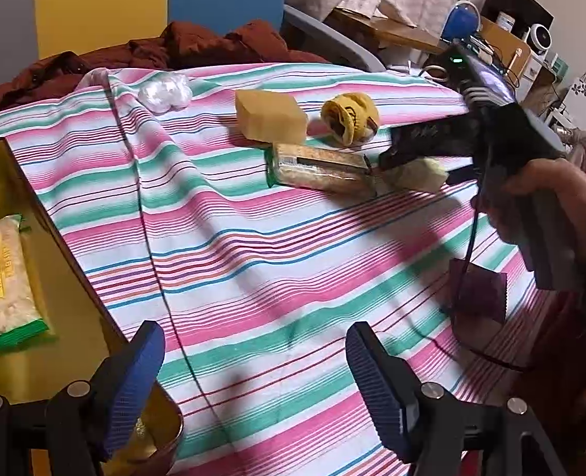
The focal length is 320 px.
Q: What depth would a depth sensor at the camera report for the cracker pack seen at <318, 174>?
A) 29cm B) 13cm
A: A
Q: Which one is deeper in the image, point <377, 235> or the green-edged snack packet seen at <1, 278>?
A) the green-edged snack packet seen at <1, 278> B) point <377, 235>
A: B
Q: Tell me how far into the scene point <414, 178> sits, measured from the camera.
A) 33cm B) 20cm
A: A
Q: Which is the more faraway one, the striped cloth seen at <261, 250> or the brown garment seen at <178, 49>?
A) the striped cloth B) the brown garment
A: B
Q: Tell me the distance between the tan sponge seen at <272, 117> and the green-edged snack packet seen at <1, 278>.
A) 27cm B) 51cm
A: A
Q: Find the real distance, not the image one, between the striped cloth seen at <261, 250> and the yellow sock seen at <350, 117>.
A) 27cm B) 19cm C) 13cm D) 9cm
A: B
Q: Tell me how far it is between the cracker pack seen at <318, 174> and point <414, 178>.
A) 19cm B) 12cm C) 7cm D) 33cm
A: B
Q: Point <239, 385> or the yellow sock seen at <350, 117>, which one's closer?
A) point <239, 385> B) the yellow sock seen at <350, 117>
A: A
